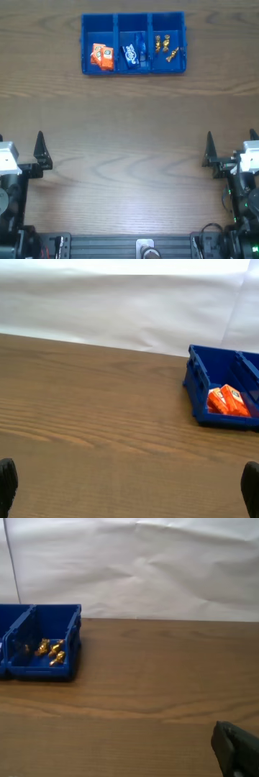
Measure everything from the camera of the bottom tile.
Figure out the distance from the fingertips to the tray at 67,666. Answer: 279 millimetres.
